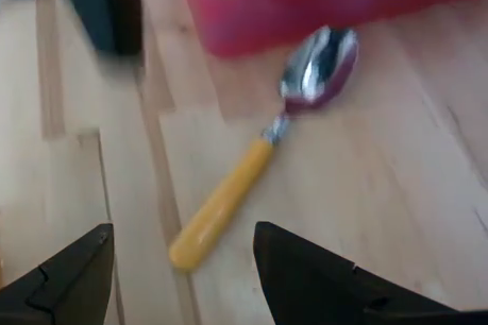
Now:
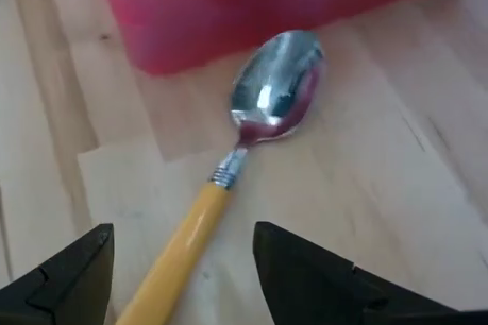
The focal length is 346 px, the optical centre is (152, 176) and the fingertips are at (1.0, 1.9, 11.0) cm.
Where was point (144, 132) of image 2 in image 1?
[211, 100]
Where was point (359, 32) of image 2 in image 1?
[396, 30]
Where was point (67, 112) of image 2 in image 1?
[152, 82]
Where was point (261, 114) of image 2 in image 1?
[303, 91]
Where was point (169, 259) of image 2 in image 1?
[223, 192]
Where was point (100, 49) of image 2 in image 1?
[179, 38]
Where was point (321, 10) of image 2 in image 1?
[363, 11]
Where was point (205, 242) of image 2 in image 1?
[254, 181]
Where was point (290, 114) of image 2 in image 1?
[326, 92]
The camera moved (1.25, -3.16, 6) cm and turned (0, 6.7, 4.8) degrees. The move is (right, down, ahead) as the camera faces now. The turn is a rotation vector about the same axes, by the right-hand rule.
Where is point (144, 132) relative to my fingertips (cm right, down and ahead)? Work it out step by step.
Same point in image 1: (211, 100)
Lens distortion: small
Corrected for the turn = (211, 100) rotated by (0, -6.7, -4.8) degrees = (164, 98)
Shift in y = 98 - 132 = -34 px
Pixels from centre = 98 - 176 = -78 px
Depth = (focal length * move down - pixels from centre * move ahead) / shift = (346 * (-3.16) - (-78) * 6) / (-34) = (-1093.36 - (-468)) / (-34) = -625.36 / (-34) = 18.4 cm
Right of the camera = (x - centre x) * depth / focal length = (144 - 152) * 18.4 / 346 = -0.4 cm
Down from the camera = (y - centre y) * depth / focal length = (132 - 176) * 18.4 / 346 = -2.3 cm
From the fingertips = (right, down, depth) - fingertips = (-0.4, -2.3, 18.4) - (1.0, 1.9, 11.0) = (-1.4, -4.2, 7.4) cm
Is that point where the fingertips would close? no
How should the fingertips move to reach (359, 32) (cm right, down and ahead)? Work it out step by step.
Same point in image 1: (396, 30)
Lens distortion: small
Corrected for the turn = (396, 30) rotated by (0, -6.7, -4.8) degrees = (328, 23)
Shift in x = 328 - 359 = -31 px
Pixels from centre = 328 - 152 = 176 px
Depth = (focal length * move right - pixels from centre * move ahead) / shift = (346 * 1.25 - 176 * 6) / (-31) = (432.5 - 1056) / (-31) = -623.5 / (-31) = 20.1 cm
Right of the camera ≈ 12.2 cm
Down from the camera ≈ -8.5 cm
From the fingertips = (right, down, depth) - fingertips = (12.2, -8.5, 20.1) - (1.0, 1.9, 11.0) = (11.2, -10.4, 9.1) cm
Is that point where the fingertips would close? no
